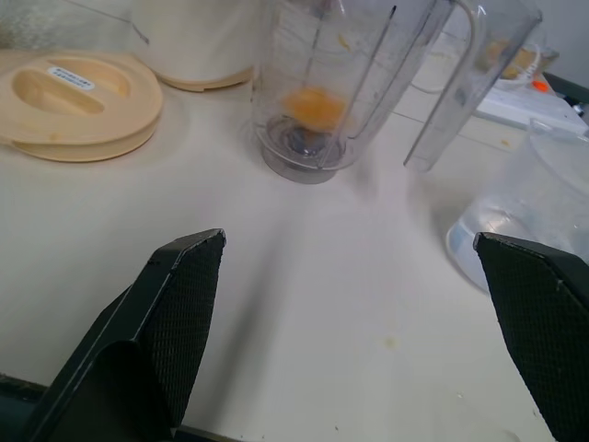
> Given 100 millimeters, is the lid at column 78, row 103 nearer the camera than that? Return a boolean.
False
> Of the two, the point at column 302, row 308 and the point at column 379, row 182, which is closest to the camera? Use a full sentence.
Of the point at column 302, row 308 and the point at column 379, row 182, the lower depth value goes to the point at column 302, row 308.
> Which has more distance from the camera: the point at column 75, row 164 or the point at column 273, row 416? Use a full sentence.
Measured from the camera, the farther of the point at column 273, row 416 and the point at column 75, row 164 is the point at column 75, row 164.
> Using depth, how far is the point at column 302, row 308 from the point at column 310, row 273 in millimeters? Use a full sentence.
The point at column 310, row 273 lies at a distance from the point at column 302, row 308 of about 29 millimeters.
